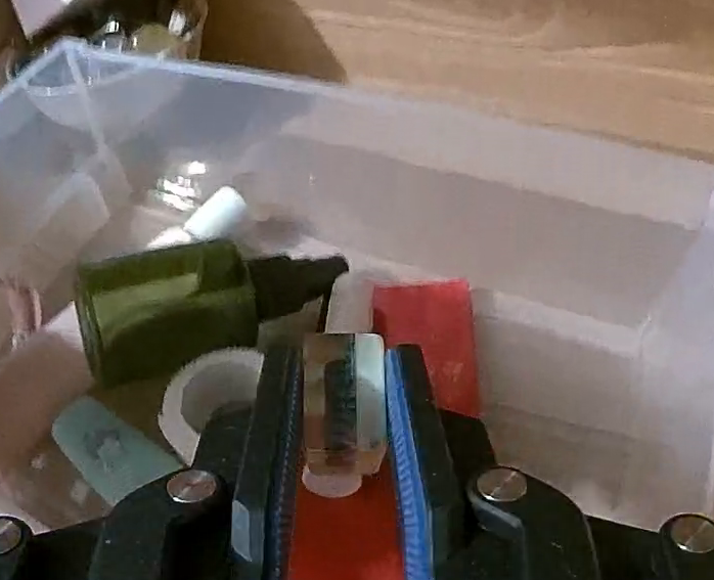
**How far does pixel [153, 444] lie from the point of view of this shot? A rough figure will do. Spell it out.**
Seven inches

**Find the depth of pixel [665, 325]. A rough figure will do. Spell it out.**
Eight inches

**How far would I have to move to get from pixel [14, 151] to pixel [153, 444] in a straight line? A rough figure will do. Spell it out.**
Five inches

**Of the two, pixel [14, 151] and pixel [32, 500], which one is farther back?**
Pixel [14, 151]

**What's the camera depth reading for pixel [567, 221]? A rough figure will do. Spell it out.**
Eight inches

